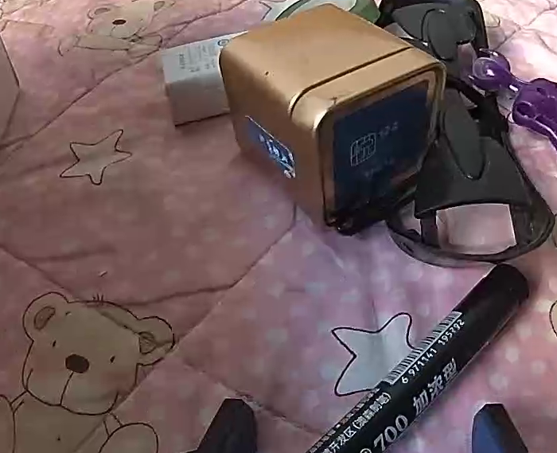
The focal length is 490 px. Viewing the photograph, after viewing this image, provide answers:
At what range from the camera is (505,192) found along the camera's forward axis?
134 millimetres

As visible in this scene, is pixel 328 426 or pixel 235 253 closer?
pixel 328 426

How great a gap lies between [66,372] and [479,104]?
16.3cm

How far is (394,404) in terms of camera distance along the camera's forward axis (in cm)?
11.2

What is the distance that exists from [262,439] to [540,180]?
13.4cm

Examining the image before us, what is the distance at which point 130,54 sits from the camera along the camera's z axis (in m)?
0.220

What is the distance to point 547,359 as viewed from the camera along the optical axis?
12.4 centimetres

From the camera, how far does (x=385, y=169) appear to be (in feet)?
0.468

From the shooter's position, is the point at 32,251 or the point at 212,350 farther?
the point at 32,251

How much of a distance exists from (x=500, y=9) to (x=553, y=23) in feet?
0.109

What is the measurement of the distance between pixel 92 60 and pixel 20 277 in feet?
0.394

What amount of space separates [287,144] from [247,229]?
0.032 metres

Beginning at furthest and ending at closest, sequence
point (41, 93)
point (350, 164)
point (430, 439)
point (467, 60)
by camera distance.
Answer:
point (41, 93) → point (467, 60) → point (350, 164) → point (430, 439)

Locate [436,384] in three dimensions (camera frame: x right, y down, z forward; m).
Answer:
(0.040, 0.040, 0.116)

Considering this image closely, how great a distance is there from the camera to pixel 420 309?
0.446ft

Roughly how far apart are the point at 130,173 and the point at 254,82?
0.063m

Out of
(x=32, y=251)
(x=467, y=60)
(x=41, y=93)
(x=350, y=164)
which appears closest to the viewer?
(x=350, y=164)

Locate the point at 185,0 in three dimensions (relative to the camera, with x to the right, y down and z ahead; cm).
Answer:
(-5.5, -12.5, 24.8)

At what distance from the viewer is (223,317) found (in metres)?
0.138

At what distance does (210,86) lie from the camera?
0.583 ft

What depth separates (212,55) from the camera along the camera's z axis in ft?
0.601

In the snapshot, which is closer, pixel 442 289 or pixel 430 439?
pixel 430 439

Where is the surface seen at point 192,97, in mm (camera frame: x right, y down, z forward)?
(-33, -49, 180)
